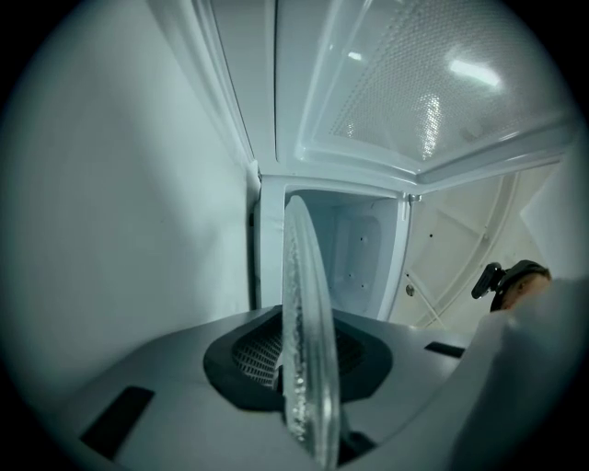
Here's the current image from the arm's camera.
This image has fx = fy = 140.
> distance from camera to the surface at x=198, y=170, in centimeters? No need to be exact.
Maybe 6 centimeters.
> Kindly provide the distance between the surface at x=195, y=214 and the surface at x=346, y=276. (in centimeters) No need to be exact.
The distance is about 40 centimeters.
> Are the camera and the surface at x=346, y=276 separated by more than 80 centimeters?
no
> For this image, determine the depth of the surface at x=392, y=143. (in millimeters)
Looks like 88 millimeters.
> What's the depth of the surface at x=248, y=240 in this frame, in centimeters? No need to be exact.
Approximately 18 centimeters.
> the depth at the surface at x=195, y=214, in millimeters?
Depth: 66 millimeters.
